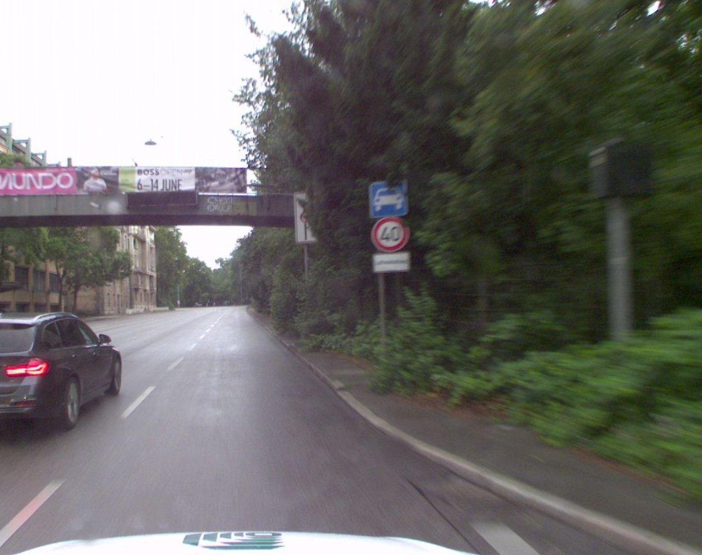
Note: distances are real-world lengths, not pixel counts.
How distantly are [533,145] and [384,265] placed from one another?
157 inches

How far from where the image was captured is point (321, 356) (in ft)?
49.9

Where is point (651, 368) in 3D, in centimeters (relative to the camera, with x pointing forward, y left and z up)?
(637, -270, -86)

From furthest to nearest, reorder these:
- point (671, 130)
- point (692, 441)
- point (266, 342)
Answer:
point (266, 342), point (671, 130), point (692, 441)

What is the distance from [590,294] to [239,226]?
16.8 meters

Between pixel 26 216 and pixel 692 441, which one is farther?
pixel 26 216

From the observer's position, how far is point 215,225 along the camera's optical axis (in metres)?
23.7

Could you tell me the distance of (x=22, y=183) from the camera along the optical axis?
19334 millimetres

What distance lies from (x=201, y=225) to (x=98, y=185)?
15.0 ft

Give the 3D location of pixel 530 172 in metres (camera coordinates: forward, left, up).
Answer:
(9.96, -2.54, 1.54)

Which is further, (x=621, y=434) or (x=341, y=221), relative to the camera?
(x=341, y=221)

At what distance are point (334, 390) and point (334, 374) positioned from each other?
0.60m

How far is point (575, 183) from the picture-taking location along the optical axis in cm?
887

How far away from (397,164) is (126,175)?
12.3 m

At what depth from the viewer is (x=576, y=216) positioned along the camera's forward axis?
8.84 metres

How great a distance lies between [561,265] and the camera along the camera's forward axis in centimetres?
1025

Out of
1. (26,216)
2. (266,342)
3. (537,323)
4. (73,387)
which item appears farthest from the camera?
(266,342)

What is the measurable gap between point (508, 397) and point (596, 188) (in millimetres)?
2874

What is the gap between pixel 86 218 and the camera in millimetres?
20461

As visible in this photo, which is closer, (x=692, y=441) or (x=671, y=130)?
(x=692, y=441)

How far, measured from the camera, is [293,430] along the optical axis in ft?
23.7

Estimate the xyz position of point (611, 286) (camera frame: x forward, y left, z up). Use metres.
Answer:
(9.22, -3.41, -0.14)

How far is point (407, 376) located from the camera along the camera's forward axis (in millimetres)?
9489
